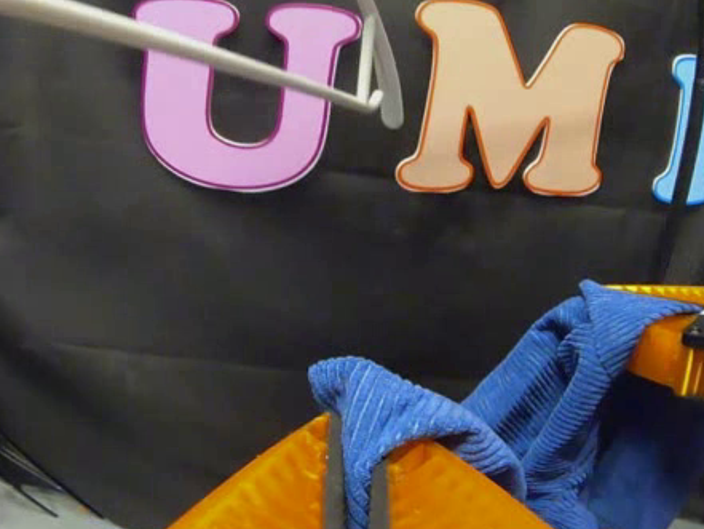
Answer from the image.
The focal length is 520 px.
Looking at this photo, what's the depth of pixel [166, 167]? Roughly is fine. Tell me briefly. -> 538mm or so.
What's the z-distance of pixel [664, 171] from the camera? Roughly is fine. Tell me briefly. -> 606mm from the camera.
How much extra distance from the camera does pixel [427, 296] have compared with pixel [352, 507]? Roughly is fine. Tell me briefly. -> Around 516mm deeper.
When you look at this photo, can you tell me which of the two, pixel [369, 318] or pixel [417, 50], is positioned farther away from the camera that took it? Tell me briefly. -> Farther: pixel [369, 318]
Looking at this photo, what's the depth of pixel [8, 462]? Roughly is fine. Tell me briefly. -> Its depth is about 675mm.
